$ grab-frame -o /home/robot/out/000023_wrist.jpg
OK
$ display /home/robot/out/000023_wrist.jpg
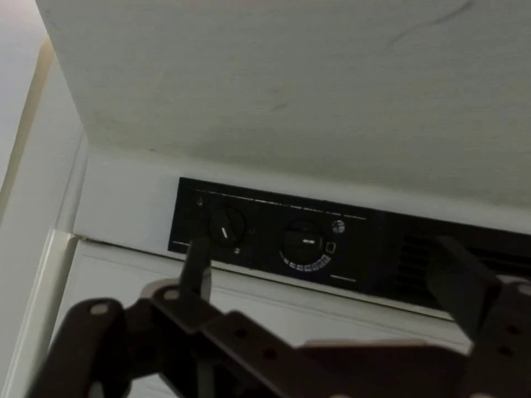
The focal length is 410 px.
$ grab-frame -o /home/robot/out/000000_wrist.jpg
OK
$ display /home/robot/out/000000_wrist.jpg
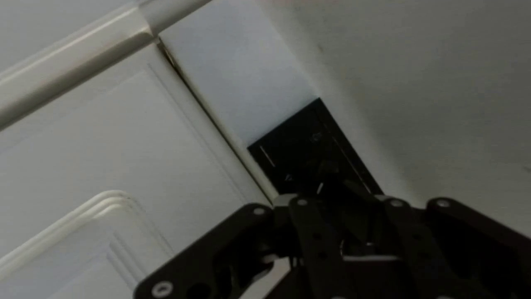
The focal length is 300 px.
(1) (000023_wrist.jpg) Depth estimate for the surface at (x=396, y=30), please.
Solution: Its depth is about 15.1 cm.
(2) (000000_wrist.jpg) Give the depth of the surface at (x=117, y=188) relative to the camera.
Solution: Maybe 16.4 cm.
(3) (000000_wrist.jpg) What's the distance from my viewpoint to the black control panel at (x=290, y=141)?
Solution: Somewhere near 17.0 cm.
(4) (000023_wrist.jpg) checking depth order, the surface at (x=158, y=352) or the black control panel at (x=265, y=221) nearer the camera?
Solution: I'd say the surface at (x=158, y=352).
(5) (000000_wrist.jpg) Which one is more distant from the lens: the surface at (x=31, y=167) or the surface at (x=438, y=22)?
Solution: The surface at (x=31, y=167) is further away.
